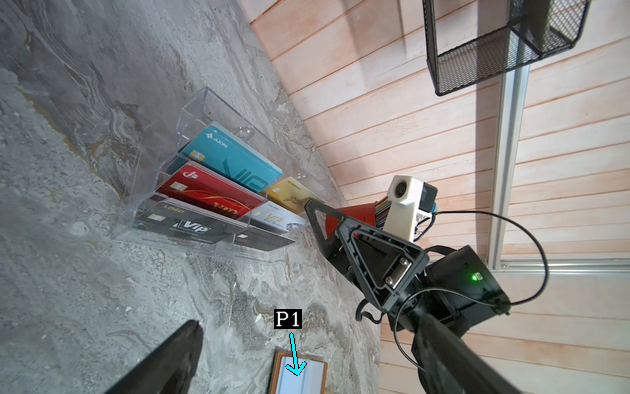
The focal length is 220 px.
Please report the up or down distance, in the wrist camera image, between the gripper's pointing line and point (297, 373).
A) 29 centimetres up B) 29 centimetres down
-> B
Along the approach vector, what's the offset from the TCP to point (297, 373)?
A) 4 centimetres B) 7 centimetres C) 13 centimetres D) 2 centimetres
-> C
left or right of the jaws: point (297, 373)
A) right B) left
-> B
